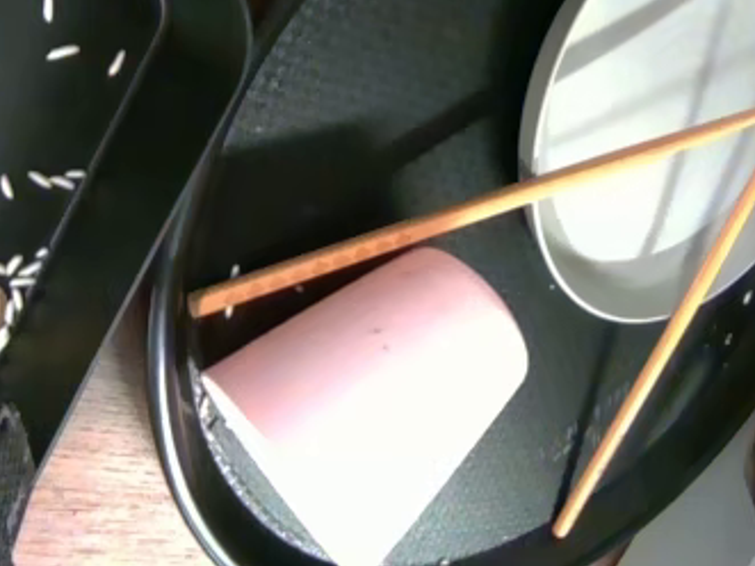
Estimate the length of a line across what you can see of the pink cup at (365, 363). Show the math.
Physical span ≈ 6.8 cm
Opposite edges: (320, 301), (448, 478)
Span in pixels = √((448 - 320)² + (478 - 301)²) = 218 px
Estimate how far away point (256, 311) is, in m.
0.244
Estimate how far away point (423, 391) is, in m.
0.214
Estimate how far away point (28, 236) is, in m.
0.201
